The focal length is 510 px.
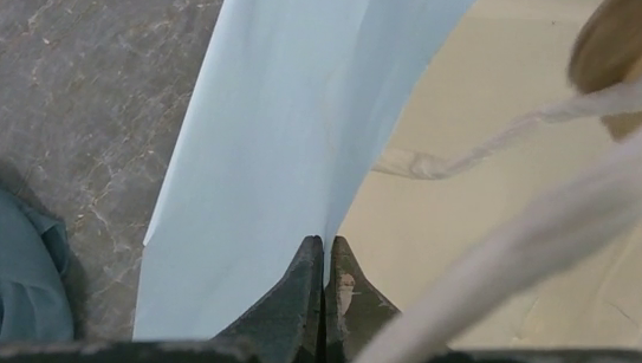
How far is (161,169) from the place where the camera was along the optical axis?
0.415 m

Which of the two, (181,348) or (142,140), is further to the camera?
(142,140)

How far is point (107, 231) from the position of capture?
1.375 feet

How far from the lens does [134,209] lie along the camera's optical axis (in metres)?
0.417

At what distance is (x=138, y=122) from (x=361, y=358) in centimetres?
39.0

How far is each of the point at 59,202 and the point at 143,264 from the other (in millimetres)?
91

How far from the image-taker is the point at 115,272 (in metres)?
0.416

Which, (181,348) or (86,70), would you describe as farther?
(86,70)

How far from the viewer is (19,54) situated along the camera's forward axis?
1.443 ft

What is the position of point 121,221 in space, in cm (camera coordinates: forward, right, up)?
(41.8, -16.2, -3.3)

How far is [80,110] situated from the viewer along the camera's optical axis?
428 mm

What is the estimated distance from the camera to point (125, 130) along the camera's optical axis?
42.2cm

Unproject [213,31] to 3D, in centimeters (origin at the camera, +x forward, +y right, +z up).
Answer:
(41.3, -8.6, 12.1)

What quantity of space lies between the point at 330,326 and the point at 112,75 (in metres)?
0.398

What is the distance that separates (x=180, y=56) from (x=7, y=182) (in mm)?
183

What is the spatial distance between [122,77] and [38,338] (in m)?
0.215

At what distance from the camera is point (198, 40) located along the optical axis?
41.7cm

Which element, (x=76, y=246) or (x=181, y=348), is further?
(x=76, y=246)

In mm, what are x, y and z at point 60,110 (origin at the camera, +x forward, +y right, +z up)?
(431, -218, 59)

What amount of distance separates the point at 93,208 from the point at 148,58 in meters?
0.131

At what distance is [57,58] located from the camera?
0.434 m
